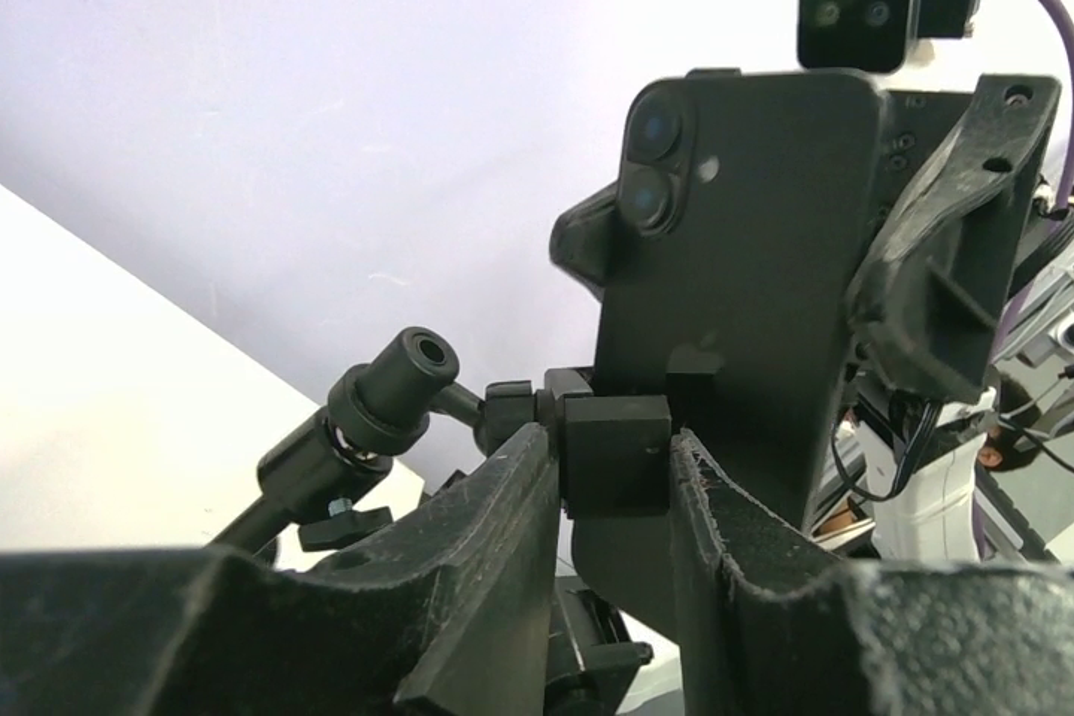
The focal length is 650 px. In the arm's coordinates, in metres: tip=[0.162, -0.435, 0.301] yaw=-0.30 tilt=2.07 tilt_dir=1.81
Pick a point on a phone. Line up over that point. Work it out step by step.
Phone: pixel (751, 148)
Where the gripper would land: (614, 436)
Gap right in the picture ~ -0.023 m (as if seen from straight overhead; perspective puts the point's pixel right of the landing spot)
Gap up in the picture ~ 0.007 m
Picture right, in the arm's axes = (cos(yaw), sin(yaw)) = (cos(-0.30), sin(-0.30)) = (0.955, -0.296)
Picture up, in the arm's axes = (-sin(yaw), cos(yaw)) = (0.296, 0.955)
Move = gap right * picture right + gap up * picture up = -0.023 * (0.955, -0.296) + 0.007 * (0.296, 0.955) = (-0.020, 0.013) m
Target = tip + move = (0.162, -0.435) + (-0.020, 0.013) = (0.142, -0.422) m
Distance to move = sqrt((-0.020)**2 + 0.013**2) = 0.024 m
Lined up before the move (within 0.02 m)? 0.024 >= 0.02, so no
